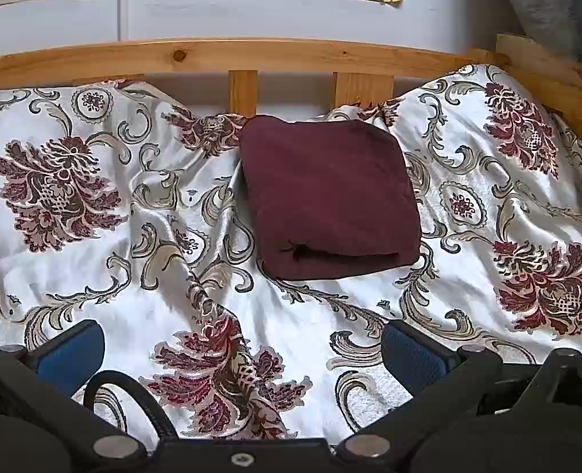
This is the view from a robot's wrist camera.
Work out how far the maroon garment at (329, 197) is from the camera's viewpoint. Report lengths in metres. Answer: approximately 0.46 metres
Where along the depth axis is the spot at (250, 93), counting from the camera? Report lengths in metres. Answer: approximately 0.69 metres
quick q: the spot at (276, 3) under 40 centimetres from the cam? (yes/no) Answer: no
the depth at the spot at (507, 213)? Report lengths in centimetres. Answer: approximately 51 centimetres
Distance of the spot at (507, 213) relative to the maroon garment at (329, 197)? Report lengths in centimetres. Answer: approximately 25 centimetres
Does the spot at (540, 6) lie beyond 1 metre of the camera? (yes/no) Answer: no
